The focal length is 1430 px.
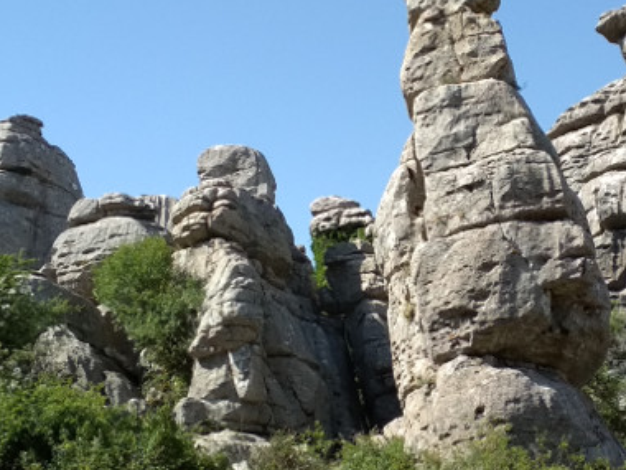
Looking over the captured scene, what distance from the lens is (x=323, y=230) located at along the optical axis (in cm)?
3409

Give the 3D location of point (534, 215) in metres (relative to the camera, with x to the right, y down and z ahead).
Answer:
(2.94, -0.26, 18.83)

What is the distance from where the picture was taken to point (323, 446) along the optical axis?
18.5m

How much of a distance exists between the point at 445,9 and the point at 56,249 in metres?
11.6

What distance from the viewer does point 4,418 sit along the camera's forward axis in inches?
660

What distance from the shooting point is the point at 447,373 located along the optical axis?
18.2m

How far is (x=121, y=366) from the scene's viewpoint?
2668 centimetres

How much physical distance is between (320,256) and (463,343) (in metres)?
15.0

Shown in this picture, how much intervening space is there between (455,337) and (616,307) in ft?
31.0

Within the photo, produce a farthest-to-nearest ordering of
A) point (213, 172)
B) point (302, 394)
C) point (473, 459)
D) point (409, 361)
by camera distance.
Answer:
point (213, 172) > point (302, 394) > point (409, 361) > point (473, 459)

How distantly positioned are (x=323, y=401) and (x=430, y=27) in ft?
23.0

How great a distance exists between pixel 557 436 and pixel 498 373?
3.70ft

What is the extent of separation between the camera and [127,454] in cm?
1631

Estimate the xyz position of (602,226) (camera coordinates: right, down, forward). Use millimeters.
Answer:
(5743, -162, 28059)

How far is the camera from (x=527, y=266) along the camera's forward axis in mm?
18413

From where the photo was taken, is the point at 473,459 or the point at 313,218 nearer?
the point at 473,459

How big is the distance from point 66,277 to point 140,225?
1.93m

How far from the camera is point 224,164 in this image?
34200 millimetres

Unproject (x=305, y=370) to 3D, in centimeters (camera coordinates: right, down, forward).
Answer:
(-11, 232, 2475)

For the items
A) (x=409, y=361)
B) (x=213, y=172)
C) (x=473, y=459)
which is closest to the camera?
(x=473, y=459)

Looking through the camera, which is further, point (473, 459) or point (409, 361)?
point (409, 361)

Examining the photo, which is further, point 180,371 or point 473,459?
point 180,371

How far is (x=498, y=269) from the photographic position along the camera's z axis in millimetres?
18336
